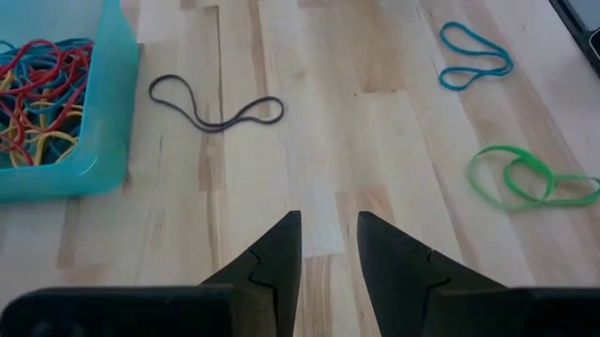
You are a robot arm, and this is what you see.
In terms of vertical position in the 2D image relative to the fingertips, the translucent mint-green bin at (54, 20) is further up.
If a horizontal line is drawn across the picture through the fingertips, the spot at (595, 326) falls below it.
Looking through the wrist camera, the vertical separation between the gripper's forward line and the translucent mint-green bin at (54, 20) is 0.09 m up.
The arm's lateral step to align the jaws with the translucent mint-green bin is 0.25 m to the left.
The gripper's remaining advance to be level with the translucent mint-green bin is 0.23 m.
